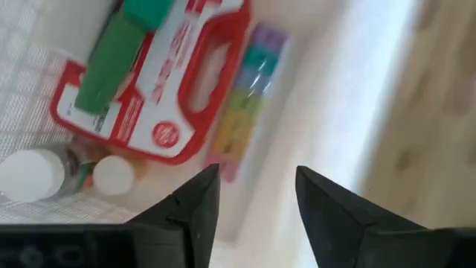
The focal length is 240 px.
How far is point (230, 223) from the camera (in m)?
0.34
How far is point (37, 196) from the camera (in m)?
0.23
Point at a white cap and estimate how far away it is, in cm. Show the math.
Location: (32, 168)
Endpoints: (32, 150), (32, 201)
Size in the image = 201 - 150 = 51 px
Real size ≈ 4.9 cm
Depth = focal length * real size / size in the image = 240 * 4.9 / 51 = 23.1 cm
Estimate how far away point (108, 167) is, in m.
0.27
